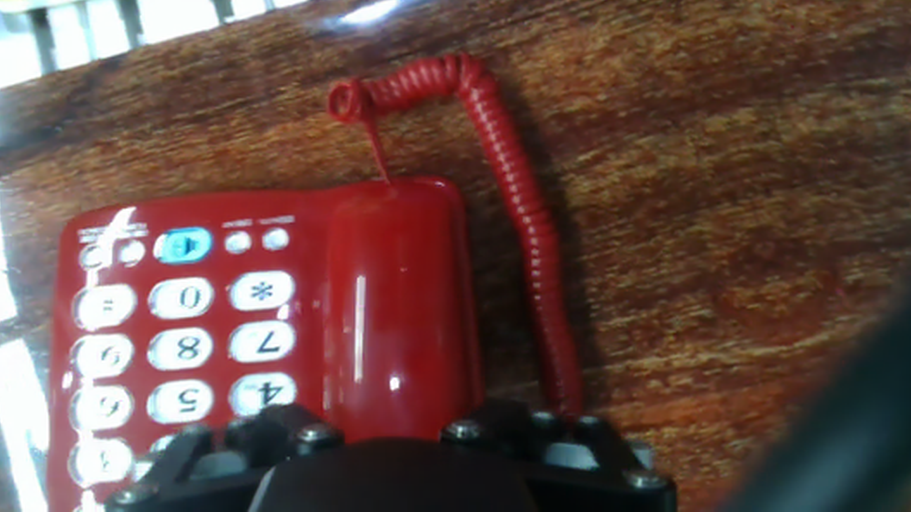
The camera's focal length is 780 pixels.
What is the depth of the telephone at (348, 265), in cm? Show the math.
Physical size ≈ 19.2 cm
Edges: (54, 323), (548, 226)
Size in the image = √((548 − 54)² + (323 − 226)²) = 503 px
Depth = focal length × physical size ÷ size in the image = 780 × 19.2 ÷ 503 = 29.8 cm
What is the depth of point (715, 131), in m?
0.303
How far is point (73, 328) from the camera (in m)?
0.294
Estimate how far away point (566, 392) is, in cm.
29.6
